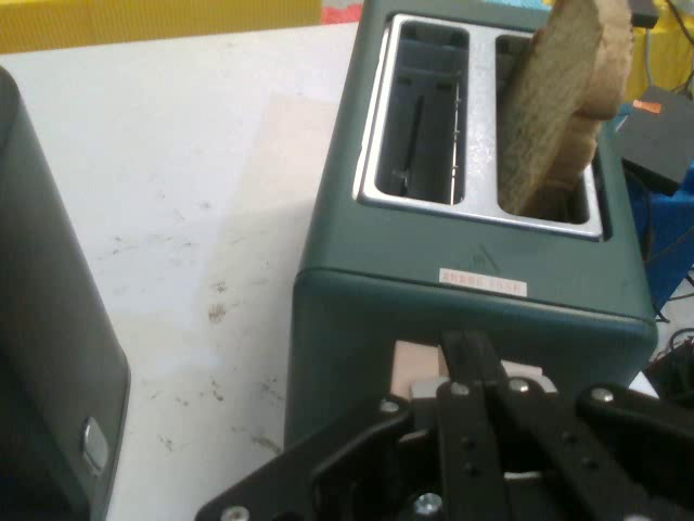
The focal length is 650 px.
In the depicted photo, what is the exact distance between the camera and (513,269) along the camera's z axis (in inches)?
9.00

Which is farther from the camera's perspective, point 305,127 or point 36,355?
point 305,127

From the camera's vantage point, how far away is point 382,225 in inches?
9.33

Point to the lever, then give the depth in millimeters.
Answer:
(418, 366), 216 millimeters

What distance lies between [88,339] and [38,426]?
2.21 inches

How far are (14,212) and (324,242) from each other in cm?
10.1

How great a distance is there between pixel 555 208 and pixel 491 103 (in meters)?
0.056

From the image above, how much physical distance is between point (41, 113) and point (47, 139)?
3.2 centimetres

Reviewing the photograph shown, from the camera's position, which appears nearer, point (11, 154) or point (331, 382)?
point (11, 154)

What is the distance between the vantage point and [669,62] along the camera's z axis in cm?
128.9

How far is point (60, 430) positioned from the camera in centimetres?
25.5

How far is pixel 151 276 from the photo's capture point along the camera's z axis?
41.0 cm

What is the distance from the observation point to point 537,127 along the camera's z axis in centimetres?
28.9

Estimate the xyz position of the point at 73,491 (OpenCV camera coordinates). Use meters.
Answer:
(-0.114, 0.096, 0.274)

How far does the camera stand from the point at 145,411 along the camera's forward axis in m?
0.350

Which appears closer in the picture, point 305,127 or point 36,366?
point 36,366

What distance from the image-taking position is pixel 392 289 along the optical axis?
0.722ft

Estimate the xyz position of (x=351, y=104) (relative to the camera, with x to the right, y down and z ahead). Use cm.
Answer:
(0.2, -6.7, 28.4)
